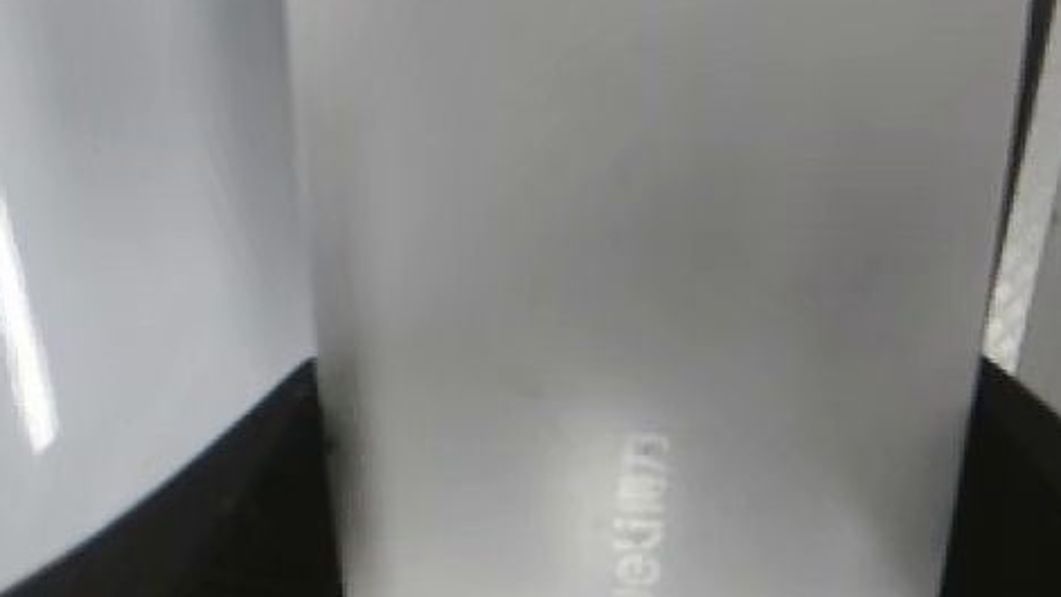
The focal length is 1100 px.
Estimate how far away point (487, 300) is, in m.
0.099
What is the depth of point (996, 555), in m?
0.097
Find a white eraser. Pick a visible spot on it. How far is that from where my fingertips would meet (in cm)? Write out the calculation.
Where the fingertips would meet: pixel (636, 429), depth ≈ 12.1 cm
White eraser: pixel (643, 149), depth ≈ 9.5 cm
Ahead = object depth − fingertip depth = 9.5 − 12.1 = -2.6 cm
Right of the fingertips ≈ 0.1 cm
Down from the fingertips ≈ -3.0 cm
Distance = √(ahead² + right² + down²) = √((-2.6)² + 0.1² + (-3.0)²) = 4.0 cm
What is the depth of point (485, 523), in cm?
10.5
